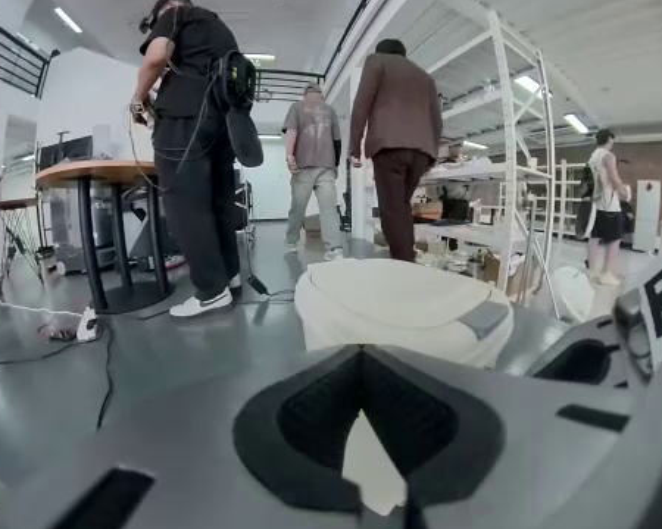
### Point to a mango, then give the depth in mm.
no mango visible

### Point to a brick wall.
can't see any brick wall

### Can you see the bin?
yes

